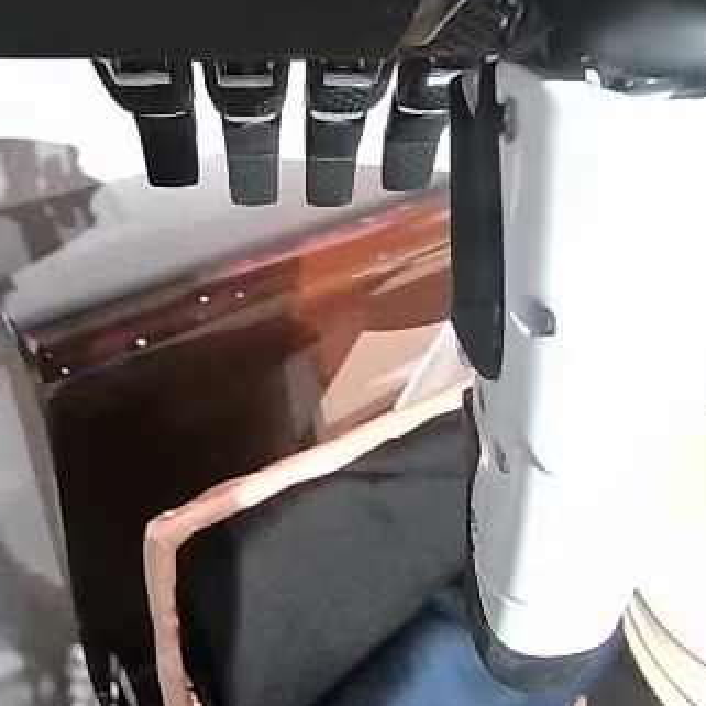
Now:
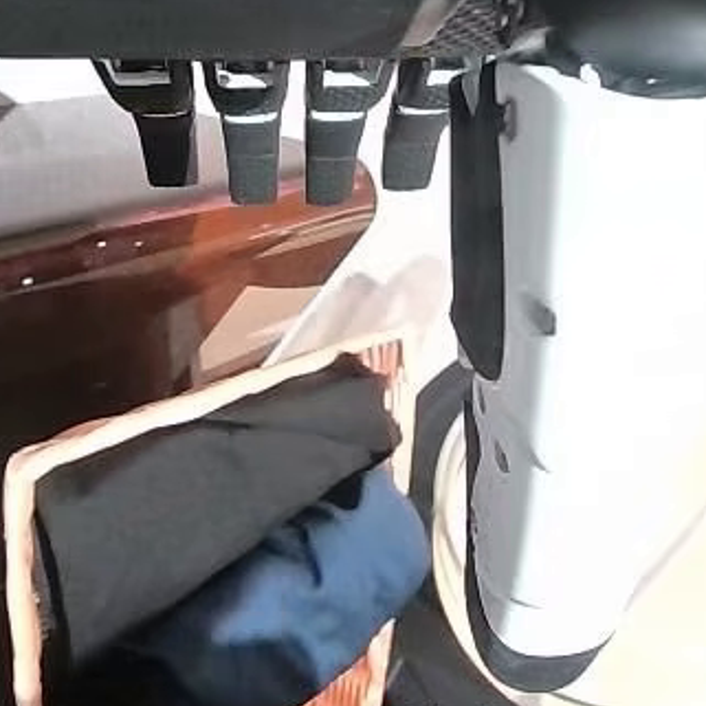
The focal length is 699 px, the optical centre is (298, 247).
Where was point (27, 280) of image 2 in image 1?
[142, 340]
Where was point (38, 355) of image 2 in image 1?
[165, 417]
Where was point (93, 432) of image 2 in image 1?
[229, 492]
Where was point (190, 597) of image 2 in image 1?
[352, 672]
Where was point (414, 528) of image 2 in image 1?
hidden
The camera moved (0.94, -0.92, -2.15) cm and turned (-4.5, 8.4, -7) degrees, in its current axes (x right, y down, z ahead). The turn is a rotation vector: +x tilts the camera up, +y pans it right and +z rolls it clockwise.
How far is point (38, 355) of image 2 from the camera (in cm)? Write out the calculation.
Match in image 1: (165, 417)
Lens distortion: small
Corrected for the turn = (165, 417) rotated by (4.5, -8.4, 7) degrees = (41, 342)
Shift in y = 342 - 355 = -13 px
Pixels from centre = 342 - 247 = 95 px
Depth = (focal length · move down - pixels from centre · move ahead) / shift = (699 · (-0.92) - 95 · (-2.15)) / (-13) = (-643.08 - (-204.25)) / (-13) = -438.83 / (-13) = 33.8 cm
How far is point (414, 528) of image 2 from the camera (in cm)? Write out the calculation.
Match in image 1: hidden, so can't triangulate
Depth ≈ 41.8 cm
